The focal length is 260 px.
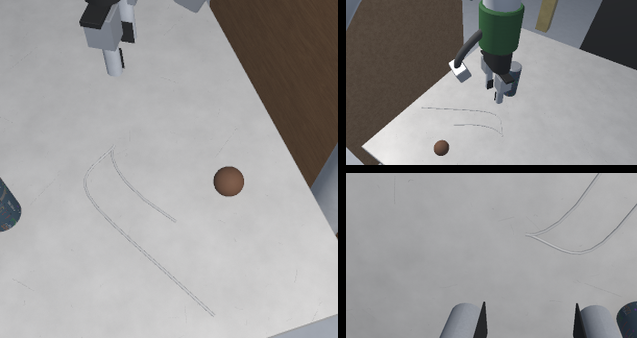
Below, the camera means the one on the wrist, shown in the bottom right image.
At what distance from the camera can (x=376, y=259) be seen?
14.45 inches

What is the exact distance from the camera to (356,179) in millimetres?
323

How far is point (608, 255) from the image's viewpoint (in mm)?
304

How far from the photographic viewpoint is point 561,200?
0.287m

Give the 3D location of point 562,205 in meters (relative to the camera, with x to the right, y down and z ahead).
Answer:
(0.082, -0.056, 0.290)

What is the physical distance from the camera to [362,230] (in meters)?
0.351

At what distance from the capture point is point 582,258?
1.024ft

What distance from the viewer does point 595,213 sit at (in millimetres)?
286

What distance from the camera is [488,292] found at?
358mm

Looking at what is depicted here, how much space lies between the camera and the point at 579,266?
12.50 inches

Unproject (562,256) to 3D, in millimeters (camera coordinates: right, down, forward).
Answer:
(89, 1, 316)
